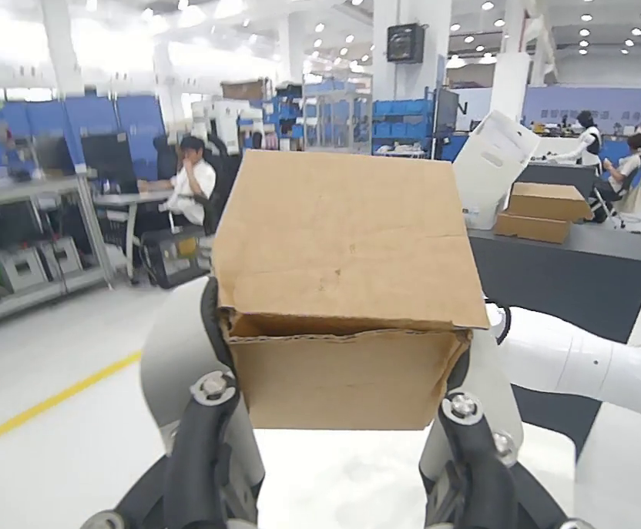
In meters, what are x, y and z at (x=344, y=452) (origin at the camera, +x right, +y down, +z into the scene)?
(0.045, 0.355, 0.656)

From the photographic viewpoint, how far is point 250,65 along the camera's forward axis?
831.8 cm

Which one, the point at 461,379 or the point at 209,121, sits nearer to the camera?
the point at 461,379

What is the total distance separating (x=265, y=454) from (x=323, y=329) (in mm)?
663

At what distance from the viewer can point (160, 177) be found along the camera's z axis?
15.424 feet

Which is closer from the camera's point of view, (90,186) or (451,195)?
(451,195)

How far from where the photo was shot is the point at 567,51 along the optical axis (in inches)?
277.08

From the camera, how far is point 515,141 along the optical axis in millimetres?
1257

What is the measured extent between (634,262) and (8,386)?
285.0cm

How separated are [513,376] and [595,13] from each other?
904.3 centimetres

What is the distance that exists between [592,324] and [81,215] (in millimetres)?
3423

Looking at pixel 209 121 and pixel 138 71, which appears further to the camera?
pixel 138 71

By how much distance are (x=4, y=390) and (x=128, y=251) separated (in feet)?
4.927

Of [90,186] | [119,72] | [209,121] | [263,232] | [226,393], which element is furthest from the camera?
[119,72]

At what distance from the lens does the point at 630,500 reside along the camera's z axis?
116.6 centimetres

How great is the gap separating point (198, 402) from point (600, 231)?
1.545 m

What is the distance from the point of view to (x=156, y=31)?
7477mm

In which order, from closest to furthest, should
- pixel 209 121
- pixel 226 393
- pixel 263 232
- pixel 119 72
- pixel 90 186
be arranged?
pixel 226 393, pixel 263 232, pixel 90 186, pixel 209 121, pixel 119 72

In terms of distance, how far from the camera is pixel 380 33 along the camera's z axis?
24.048 feet

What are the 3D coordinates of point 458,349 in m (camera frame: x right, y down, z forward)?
(0.039, 0.024, 0.102)

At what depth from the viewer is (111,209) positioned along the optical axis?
3.293 m

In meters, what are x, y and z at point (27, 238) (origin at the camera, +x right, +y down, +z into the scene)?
(-2.420, -0.221, 3.104)

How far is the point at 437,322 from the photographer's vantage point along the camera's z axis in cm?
9.6
